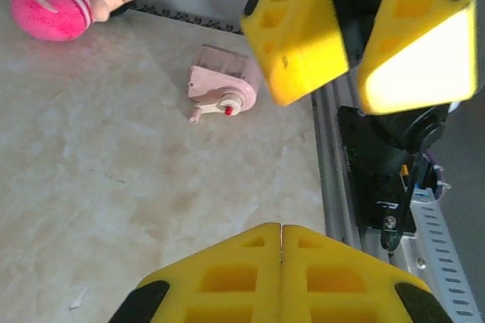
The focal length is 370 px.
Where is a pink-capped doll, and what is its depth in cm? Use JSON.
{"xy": [55, 7], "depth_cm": 44.0}
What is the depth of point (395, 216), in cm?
40.7
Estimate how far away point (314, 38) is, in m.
0.142
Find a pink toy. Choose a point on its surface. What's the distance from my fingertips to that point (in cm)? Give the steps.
Where the fingertips would meet: pixel (281, 243), depth ≈ 9.4 cm
Pink toy: pixel (225, 79), depth ≈ 44.4 cm
Ahead = object depth - fingertip depth = 44.4 - 9.4 = 35.0 cm
Right of the fingertips ≈ -6.5 cm
Down from the fingertips ≈ -7.2 cm
Total distance = √(ahead² + right² + down²) = √(35.0² + (-6.5)² + (-7.2)²) = 36.3 cm
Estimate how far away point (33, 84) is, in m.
0.422
